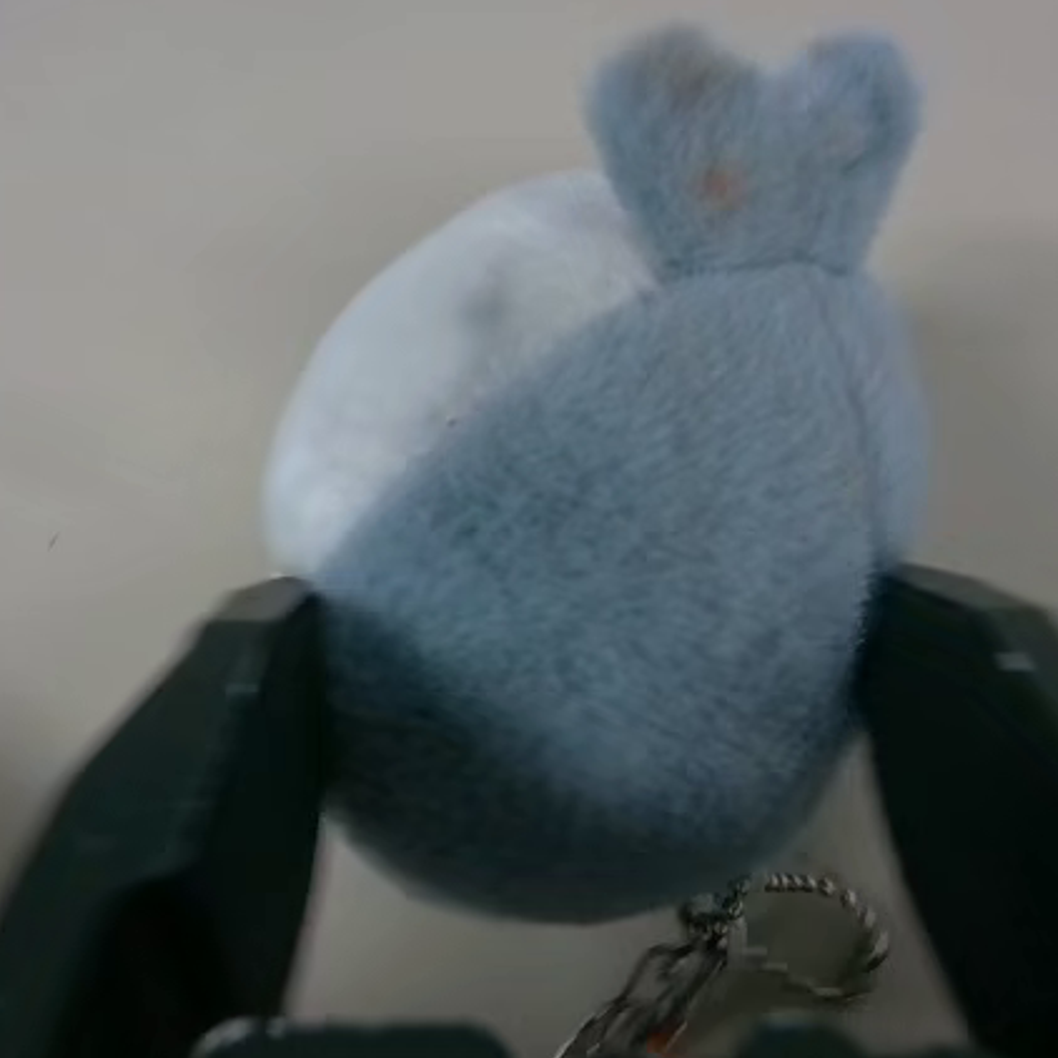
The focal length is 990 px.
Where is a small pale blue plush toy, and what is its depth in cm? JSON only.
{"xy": [600, 460], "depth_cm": 8.4}
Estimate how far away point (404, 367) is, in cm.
9.5
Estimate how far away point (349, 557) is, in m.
0.089
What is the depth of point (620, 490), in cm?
8.4
